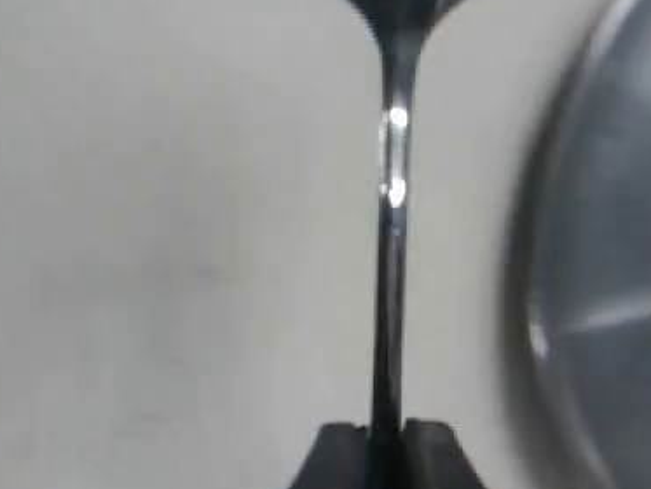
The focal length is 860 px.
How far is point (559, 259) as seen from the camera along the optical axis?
25.3 centimetres

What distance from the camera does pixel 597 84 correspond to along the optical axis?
0.246 meters

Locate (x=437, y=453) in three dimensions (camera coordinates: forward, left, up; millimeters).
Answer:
(105, -14, -26)

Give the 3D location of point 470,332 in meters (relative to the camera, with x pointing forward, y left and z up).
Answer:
(0.249, -0.042, -0.026)

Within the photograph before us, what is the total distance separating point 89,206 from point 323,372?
0.249 feet

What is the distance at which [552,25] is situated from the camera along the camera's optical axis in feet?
0.793

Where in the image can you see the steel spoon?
(393, 135)

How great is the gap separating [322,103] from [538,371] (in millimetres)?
103

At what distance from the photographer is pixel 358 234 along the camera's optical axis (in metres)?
0.236

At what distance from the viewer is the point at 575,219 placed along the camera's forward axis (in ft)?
0.829

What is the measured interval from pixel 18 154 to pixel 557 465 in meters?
0.178

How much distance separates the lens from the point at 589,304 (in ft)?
0.846

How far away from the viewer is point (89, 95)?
214 millimetres

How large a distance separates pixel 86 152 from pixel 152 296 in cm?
3.9

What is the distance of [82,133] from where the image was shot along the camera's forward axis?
214 mm
